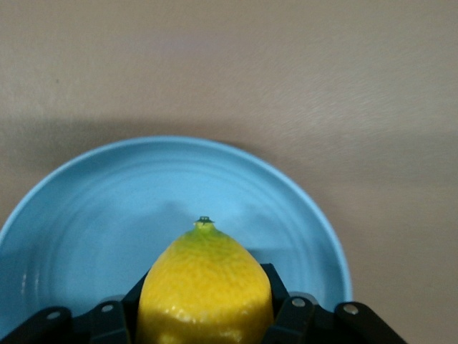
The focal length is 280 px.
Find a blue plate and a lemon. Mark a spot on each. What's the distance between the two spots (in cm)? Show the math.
Blue plate: pixel (84, 234), depth ≈ 15.6 cm
Lemon: pixel (205, 294), depth ≈ 10.1 cm
Gap across the image ≈ 7.4 cm
Depth gap = 15.6 - 10.1 = 5.5 cm
Straight-line distance = √(gap across the image² + depth gap²) = √(7.4² + 5.5²) = 9.2 cm
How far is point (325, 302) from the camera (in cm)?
16.1
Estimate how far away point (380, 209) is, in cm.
17.1
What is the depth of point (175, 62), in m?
0.154
